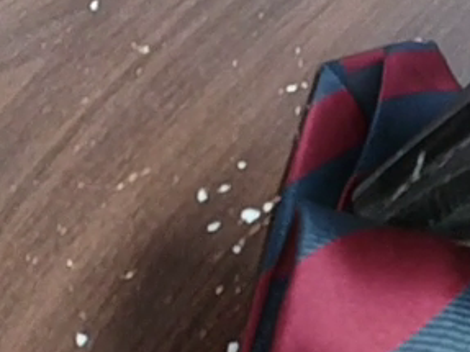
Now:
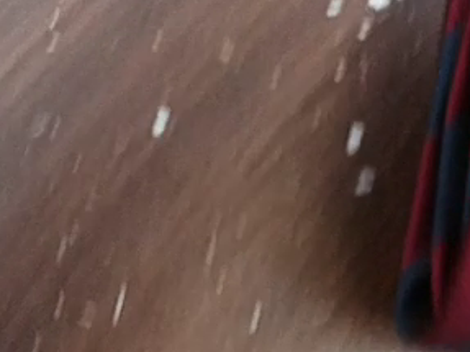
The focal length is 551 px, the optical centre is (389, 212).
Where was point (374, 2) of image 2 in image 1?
[246, 216]
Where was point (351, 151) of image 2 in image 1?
out of view
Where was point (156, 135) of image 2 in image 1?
[80, 349]
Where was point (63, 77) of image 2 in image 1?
out of view
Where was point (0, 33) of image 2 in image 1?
out of view
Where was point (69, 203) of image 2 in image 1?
out of view
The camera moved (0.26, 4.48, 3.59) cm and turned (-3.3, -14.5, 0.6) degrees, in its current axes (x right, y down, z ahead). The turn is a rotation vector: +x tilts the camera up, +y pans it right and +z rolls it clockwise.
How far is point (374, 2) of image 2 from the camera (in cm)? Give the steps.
Match in image 1: (246, 216)
Lens distortion: too large to triangulate
Depth by eye ≈ 12.9 cm
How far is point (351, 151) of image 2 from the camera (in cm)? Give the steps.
Match in image 1: out of view, so can't triangulate
Depth by eye ≈ 11.6 cm
